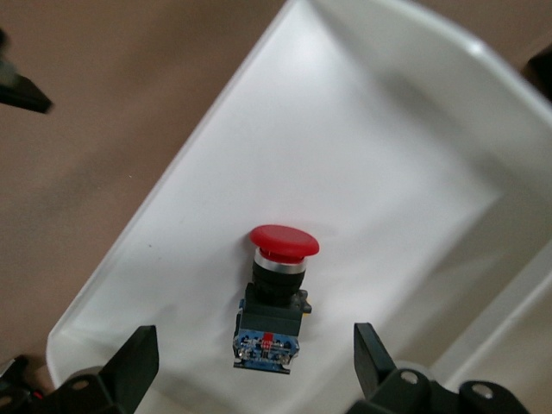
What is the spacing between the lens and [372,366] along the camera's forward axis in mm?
119

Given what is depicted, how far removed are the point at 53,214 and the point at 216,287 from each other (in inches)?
9.71

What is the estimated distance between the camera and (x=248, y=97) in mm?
182

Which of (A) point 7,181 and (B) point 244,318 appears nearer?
(B) point 244,318

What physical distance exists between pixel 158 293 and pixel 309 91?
151 millimetres

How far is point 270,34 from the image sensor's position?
178 millimetres

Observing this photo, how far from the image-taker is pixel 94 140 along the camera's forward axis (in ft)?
1.098

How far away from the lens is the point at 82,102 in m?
0.327

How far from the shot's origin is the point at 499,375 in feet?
0.904

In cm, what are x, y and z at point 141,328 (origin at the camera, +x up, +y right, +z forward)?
(-5.1, -5.9, 14.2)

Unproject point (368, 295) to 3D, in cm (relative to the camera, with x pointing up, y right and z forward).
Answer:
(-5.6, 5.8, 21.5)

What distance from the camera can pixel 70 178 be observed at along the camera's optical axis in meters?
0.342

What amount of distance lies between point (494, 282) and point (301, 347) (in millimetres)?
131

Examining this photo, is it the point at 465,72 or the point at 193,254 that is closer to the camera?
the point at 465,72

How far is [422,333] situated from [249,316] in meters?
0.117

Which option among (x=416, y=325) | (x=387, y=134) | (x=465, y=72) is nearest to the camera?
(x=465, y=72)

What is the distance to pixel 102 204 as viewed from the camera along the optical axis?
34.8cm

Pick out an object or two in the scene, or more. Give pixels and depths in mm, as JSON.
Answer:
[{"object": "drawer floor", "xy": [362, 165], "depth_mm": 198}]
